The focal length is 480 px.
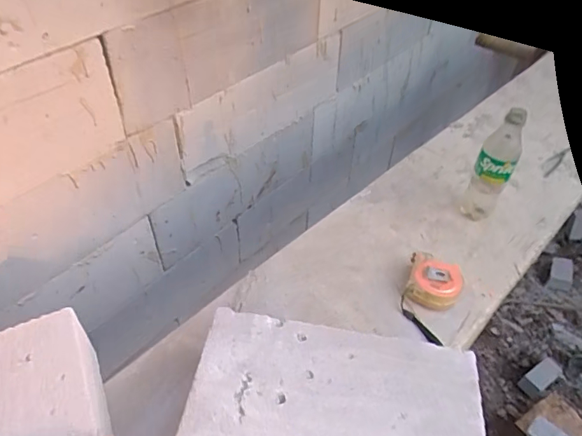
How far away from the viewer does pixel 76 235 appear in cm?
94.1

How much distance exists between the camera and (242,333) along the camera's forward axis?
21.57 inches

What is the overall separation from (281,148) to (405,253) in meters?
0.74

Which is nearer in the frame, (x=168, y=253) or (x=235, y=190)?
(x=168, y=253)

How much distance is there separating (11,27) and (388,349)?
68.6 cm

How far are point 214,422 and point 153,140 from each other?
27.49 inches

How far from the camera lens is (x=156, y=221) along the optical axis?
44.05 inches

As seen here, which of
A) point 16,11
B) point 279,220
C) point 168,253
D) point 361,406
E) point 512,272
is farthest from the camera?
point 279,220

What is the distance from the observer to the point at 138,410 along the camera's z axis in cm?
57.9

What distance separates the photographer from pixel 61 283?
95.3 centimetres

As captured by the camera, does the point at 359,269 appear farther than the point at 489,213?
No

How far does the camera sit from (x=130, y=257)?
1098 mm

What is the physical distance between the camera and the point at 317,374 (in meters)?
0.52

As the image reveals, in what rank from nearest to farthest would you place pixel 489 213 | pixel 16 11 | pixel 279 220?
pixel 16 11 < pixel 489 213 < pixel 279 220

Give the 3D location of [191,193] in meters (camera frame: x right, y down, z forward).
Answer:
(-0.248, -0.062, 1.192)

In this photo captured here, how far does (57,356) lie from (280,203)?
1.08m

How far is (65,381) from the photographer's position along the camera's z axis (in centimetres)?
50.1

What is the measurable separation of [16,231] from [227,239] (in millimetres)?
649

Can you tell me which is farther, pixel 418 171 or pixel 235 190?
pixel 235 190

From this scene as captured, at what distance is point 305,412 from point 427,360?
0.15 m

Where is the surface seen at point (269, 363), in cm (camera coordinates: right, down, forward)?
(-2.4, 16.0, 52.1)

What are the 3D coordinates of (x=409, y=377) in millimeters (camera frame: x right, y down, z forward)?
(130, 175, 520)

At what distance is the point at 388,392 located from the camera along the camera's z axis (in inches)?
19.92
